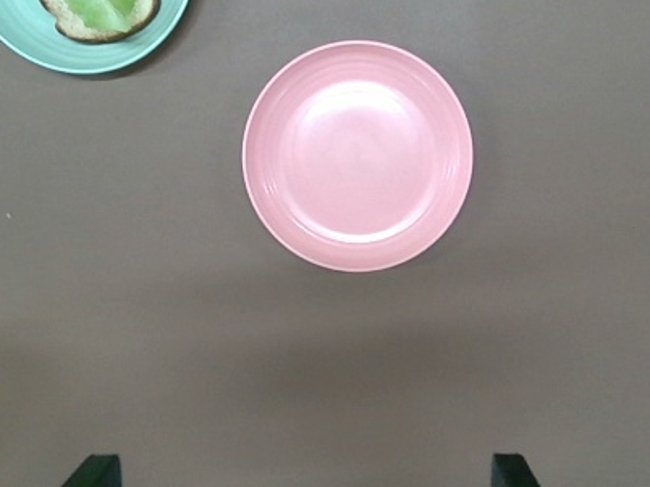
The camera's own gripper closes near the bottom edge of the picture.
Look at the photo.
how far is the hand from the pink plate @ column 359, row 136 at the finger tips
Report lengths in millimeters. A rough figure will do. 420 mm
